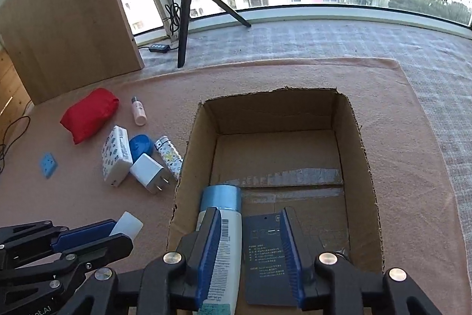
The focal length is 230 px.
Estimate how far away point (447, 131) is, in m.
0.255
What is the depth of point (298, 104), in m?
0.263
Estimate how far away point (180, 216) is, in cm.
20.2
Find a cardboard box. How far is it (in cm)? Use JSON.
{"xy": [289, 146], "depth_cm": 27.9}
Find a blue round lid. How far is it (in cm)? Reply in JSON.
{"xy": [215, 196], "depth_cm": 23.2}
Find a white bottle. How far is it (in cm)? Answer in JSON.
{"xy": [217, 311], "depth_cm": 16.8}
